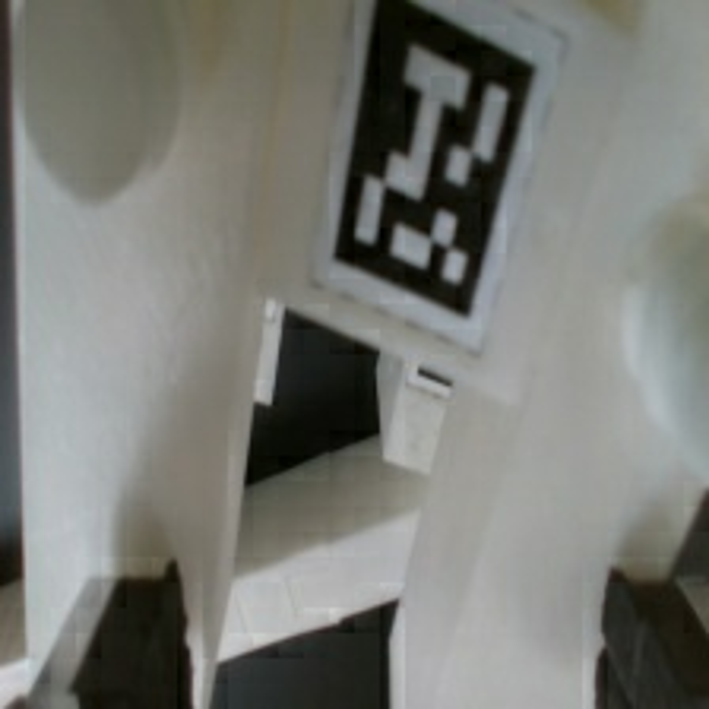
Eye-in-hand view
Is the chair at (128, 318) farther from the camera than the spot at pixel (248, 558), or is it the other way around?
the spot at pixel (248, 558)
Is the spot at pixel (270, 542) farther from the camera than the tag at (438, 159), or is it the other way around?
the spot at pixel (270, 542)
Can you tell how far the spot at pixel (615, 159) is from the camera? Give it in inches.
2.4 inches
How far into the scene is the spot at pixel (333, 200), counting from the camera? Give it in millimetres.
64 millimetres
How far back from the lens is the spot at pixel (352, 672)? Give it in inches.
9.1 inches
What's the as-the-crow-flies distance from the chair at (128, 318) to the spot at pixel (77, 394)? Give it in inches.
0.4 inches
